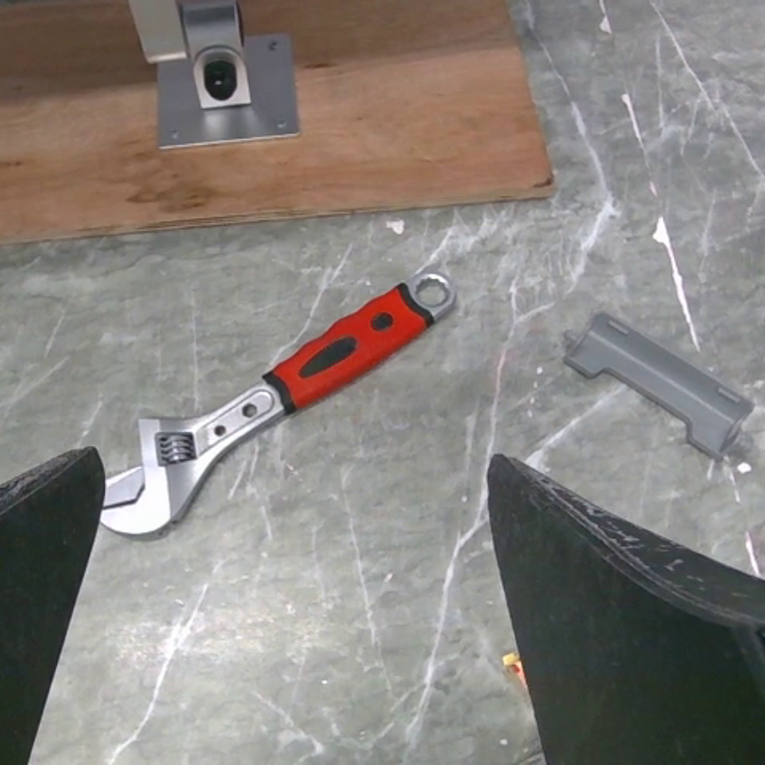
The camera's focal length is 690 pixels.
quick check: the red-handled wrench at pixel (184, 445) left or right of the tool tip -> left
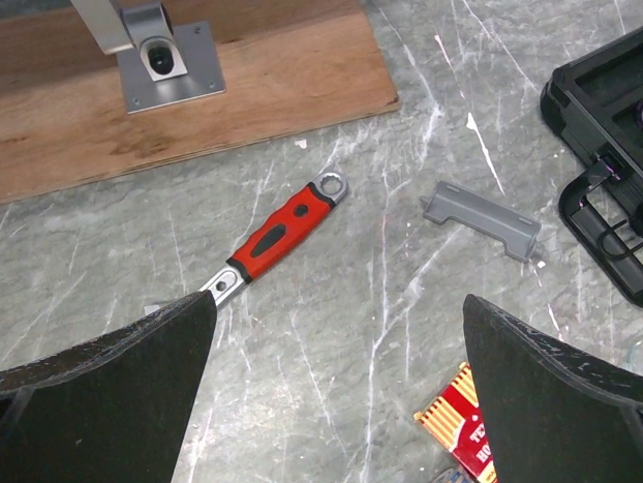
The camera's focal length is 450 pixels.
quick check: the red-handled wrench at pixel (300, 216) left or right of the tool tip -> left
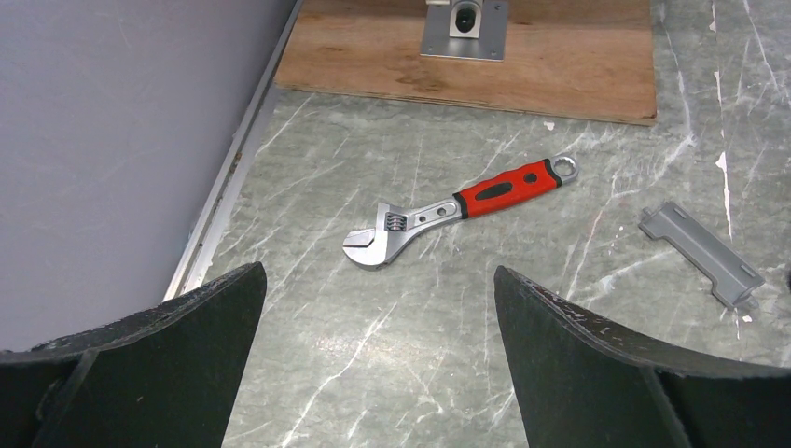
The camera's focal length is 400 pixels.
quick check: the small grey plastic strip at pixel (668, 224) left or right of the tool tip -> right
